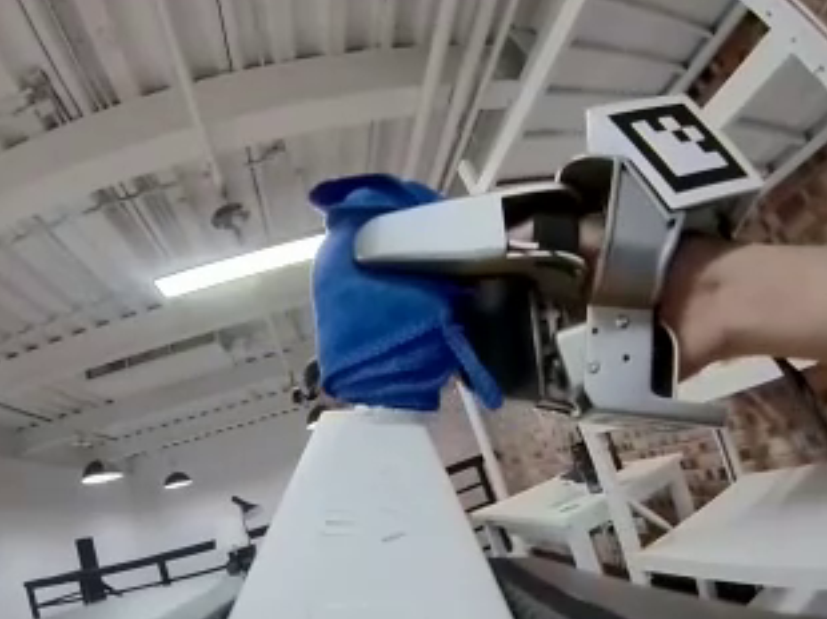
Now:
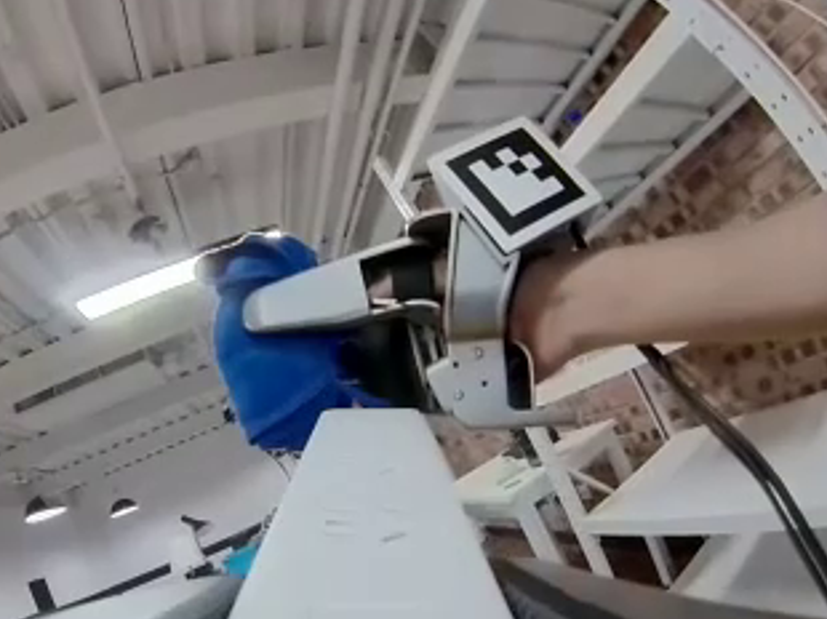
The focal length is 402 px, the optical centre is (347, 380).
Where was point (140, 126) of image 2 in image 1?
[229, 116]
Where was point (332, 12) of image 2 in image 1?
[422, 13]
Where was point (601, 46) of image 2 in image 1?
[697, 61]
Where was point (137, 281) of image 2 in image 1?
[216, 265]
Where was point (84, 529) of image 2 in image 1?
[137, 496]
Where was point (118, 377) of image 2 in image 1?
[187, 356]
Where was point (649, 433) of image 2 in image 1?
[716, 472]
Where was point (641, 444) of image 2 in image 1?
[706, 482]
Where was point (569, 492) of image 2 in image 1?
[627, 523]
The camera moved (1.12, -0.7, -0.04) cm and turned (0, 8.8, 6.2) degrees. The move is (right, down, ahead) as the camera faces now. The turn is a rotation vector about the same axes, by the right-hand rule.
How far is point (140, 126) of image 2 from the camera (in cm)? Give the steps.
In image 1: (229, 116)
Lens distortion: too large to triangulate
Depth by eye ≈ 136.1 cm
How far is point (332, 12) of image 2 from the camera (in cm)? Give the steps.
In image 1: (422, 13)
Lens distortion: too large to triangulate
Depth by eye ≈ 149.6 cm
